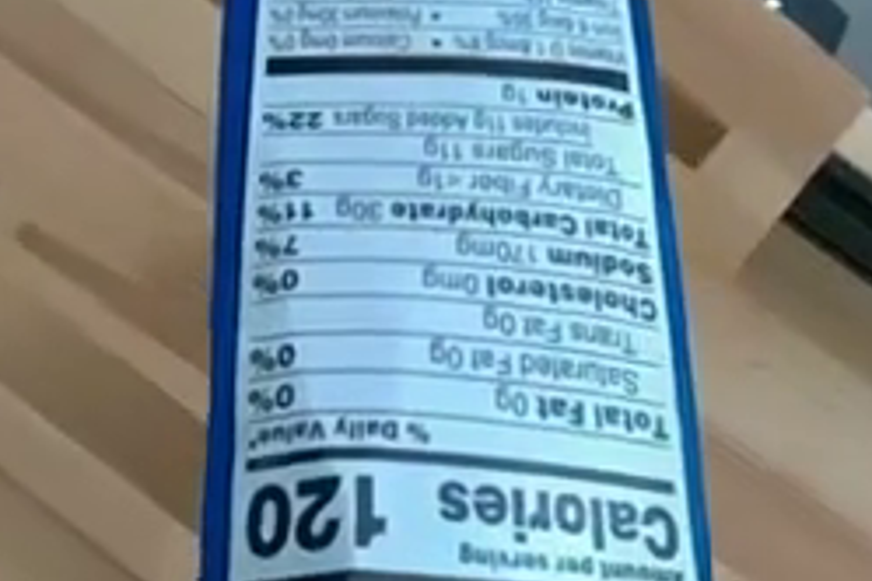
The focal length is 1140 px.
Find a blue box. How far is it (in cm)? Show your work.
Position in the image: (443, 463)
Endpoints: (208, 449), (698, 449)
Apparent span = 698 − 208 = 490 px
Physical span ≈ 3.6 cm
Depth = focal length × physical span ÷ apparent span = 1140 × 3.6 ÷ 490 = 8.4 cm
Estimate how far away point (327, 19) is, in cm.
9.9
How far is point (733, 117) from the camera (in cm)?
17.9
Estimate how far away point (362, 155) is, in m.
0.09
